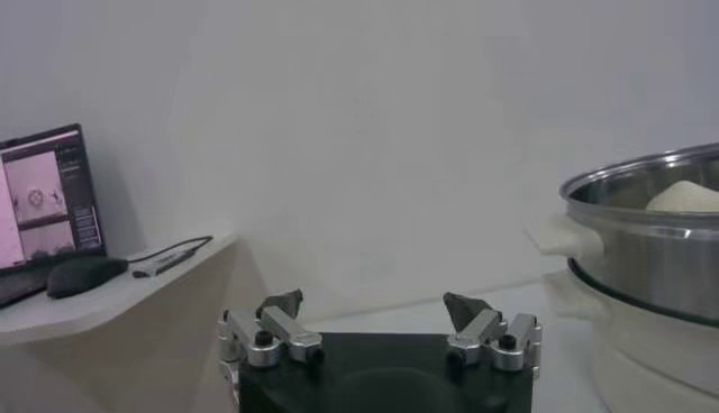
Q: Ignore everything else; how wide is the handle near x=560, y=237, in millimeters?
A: Roughly 65 mm.
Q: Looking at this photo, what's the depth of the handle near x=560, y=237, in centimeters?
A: Roughly 31.3 cm.
